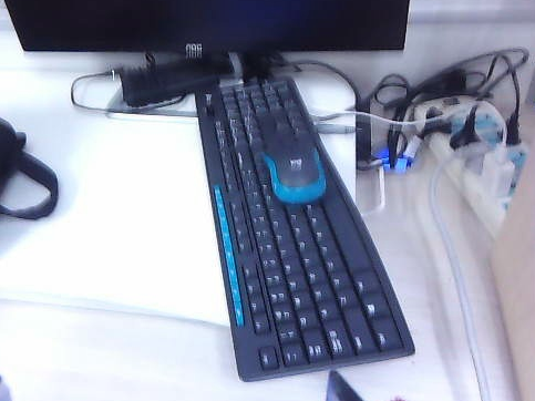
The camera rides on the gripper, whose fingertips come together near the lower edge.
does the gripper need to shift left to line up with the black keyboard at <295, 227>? no
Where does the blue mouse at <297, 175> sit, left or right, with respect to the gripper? The blue mouse at <297, 175>? right.
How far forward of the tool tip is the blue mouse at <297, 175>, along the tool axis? About 380 mm along the axis.
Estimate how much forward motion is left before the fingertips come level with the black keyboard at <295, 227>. Looks like 344 mm.
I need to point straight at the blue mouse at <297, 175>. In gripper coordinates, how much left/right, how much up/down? The gripper should go 82 mm to the right and 176 mm down.
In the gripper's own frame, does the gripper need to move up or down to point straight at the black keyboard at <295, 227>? You'd move down.
